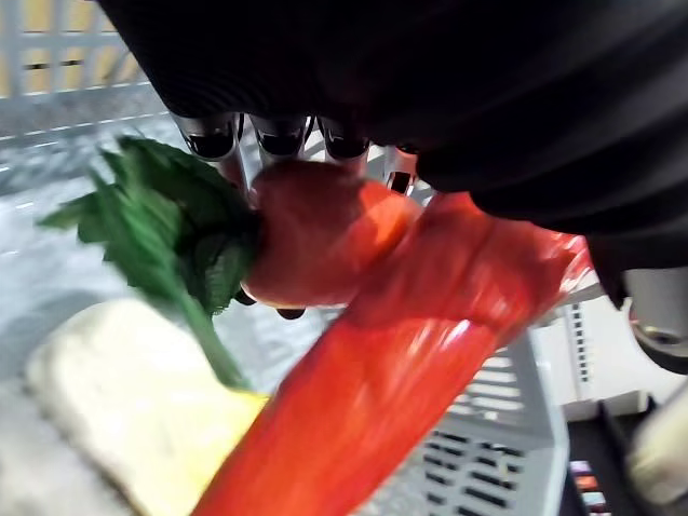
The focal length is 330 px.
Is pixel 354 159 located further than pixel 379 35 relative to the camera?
Yes

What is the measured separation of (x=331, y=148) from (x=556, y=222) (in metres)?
0.084

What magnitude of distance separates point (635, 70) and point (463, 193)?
3.30 inches

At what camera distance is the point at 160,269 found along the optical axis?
0.112 m

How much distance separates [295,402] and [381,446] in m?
0.034

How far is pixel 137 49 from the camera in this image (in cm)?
7.5

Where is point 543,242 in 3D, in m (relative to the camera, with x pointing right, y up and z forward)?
(0.076, 0.006, 0.122)

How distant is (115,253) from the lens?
0.115 meters

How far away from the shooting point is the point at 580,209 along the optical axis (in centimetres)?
6.6

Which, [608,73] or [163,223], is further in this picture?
[163,223]

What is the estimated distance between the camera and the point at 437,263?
0.396 feet

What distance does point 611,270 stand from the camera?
106mm

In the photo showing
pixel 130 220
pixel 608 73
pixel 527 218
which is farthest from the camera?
pixel 130 220

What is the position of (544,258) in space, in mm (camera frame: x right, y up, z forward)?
(77, 0, 122)

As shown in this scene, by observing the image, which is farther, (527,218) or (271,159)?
(271,159)

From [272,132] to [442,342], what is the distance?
9.7cm

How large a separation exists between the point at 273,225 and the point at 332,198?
0.025 meters

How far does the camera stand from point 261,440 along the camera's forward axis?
0.113 metres

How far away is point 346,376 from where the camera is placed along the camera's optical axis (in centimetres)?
11.4

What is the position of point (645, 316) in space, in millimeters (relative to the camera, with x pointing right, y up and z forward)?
(108, -21, 113)

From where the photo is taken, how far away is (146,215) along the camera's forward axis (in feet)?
0.374

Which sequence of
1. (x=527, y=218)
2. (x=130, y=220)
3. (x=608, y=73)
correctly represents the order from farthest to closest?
1. (x=130, y=220)
2. (x=527, y=218)
3. (x=608, y=73)

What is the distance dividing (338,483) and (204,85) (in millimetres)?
128
